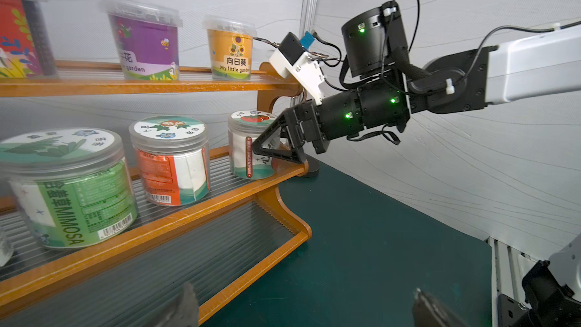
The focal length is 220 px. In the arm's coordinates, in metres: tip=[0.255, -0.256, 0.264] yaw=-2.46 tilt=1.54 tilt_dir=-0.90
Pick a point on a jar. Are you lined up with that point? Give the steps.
Jar: at (249, 143)
Going straight down, the gripper lands: below the picture
Offset right in the picture ≈ -0.080 m
Offset up in the picture ≈ 0.255 m
Picture right, in the arm's axes = (cos(yaw), sin(yaw)) = (cos(-2.46), sin(-2.46)) = (-0.777, -0.630)
Picture up, in the arm's axes = (-sin(yaw), cos(yaw)) = (0.630, -0.777)
Move = offset right * picture right + offset up * picture up = -0.080 * (-0.777, -0.630) + 0.255 * (0.630, -0.777) = (0.223, -0.148) m
Target = tip + move = (0.255, -0.256) + (0.223, -0.148) = (0.478, -0.404) m
Length of the move = sqrt(0.223^2 + (-0.148)^2) = 0.268 m
Lined up (within 0.02 m)? 0.268 >= 0.02, so no
